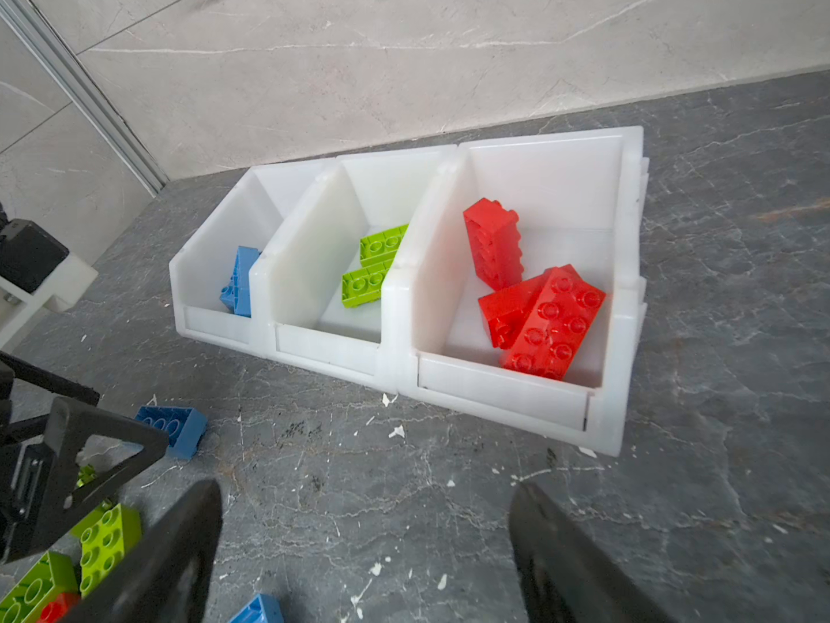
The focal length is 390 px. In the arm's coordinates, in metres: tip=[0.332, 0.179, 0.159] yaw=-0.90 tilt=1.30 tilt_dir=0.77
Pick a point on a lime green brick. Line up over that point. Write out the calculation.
Lime green brick: at (108, 540)
Where the gripper would land: (469, 607)
Error right in the image ~ -0.239 m
Error up in the image ~ 0.047 m
Image right, in the arm's axes = (cos(yaw), sin(yaw)) = (cos(-0.90), sin(-0.90)) = (0.622, -0.783)
Image up, in the arm's axes = (-sin(yaw), cos(yaw)) = (0.783, 0.622)
Move = error right * image right + error up * image up = -0.239 * (0.622, -0.783) + 0.047 * (0.783, 0.622) = (-0.112, 0.216) m
New position = tip + move = (0.332, 0.179) + (-0.112, 0.216) = (0.220, 0.395) m
Distance to move = sqrt((-0.112)**2 + 0.216**2) = 0.243 m
Lined up before moving (within 0.02 m)? 0.243 >= 0.02, so no
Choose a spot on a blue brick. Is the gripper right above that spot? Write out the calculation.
Blue brick: at (184, 422)
Where the gripper would land: (469, 607)
Error right in the image ~ -0.213 m
Error up in the image ~ 0.127 m
Image right, in the arm's axes = (cos(yaw), sin(yaw)) = (cos(-0.90), sin(-0.90)) = (0.622, -0.783)
Image up, in the arm's axes = (-sin(yaw), cos(yaw)) = (0.783, 0.622)
Move = error right * image right + error up * image up = -0.213 * (0.622, -0.783) + 0.127 * (0.783, 0.622) = (-0.033, 0.246) m
New position = tip + move = (0.332, 0.179) + (-0.033, 0.246) = (0.299, 0.425) m
Distance to move = sqrt((-0.033)**2 + 0.246**2) = 0.248 m
Lined up (within 0.02 m)? 0.248 >= 0.02, so no
